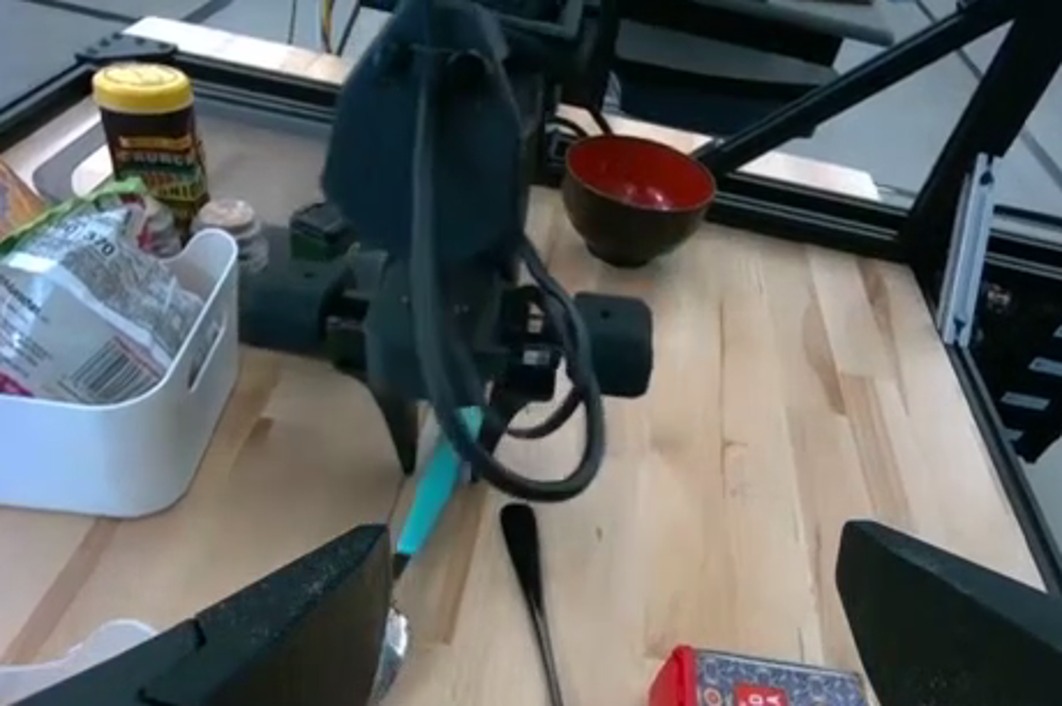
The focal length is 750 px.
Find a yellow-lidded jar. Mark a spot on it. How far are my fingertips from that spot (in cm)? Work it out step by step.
Where the fingertips would meet: at (620, 552), depth: about 11.0 cm
Yellow-lidded jar: at (141, 91), depth: about 40.7 cm
Ahead = object depth - fingertip depth = 40.7 - 11.0 = 29.7 cm
Right of the fingertips: about -23.5 cm
Down from the fingertips: about -20.1 cm
Total distance = sqrt(ahead^2 + right^2 + down^2) = sqrt(29.7^2 + (-23.5)^2 + (-20.1)^2) = 42.9 cm
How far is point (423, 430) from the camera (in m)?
0.425
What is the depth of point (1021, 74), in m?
0.548
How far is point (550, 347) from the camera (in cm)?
34.6
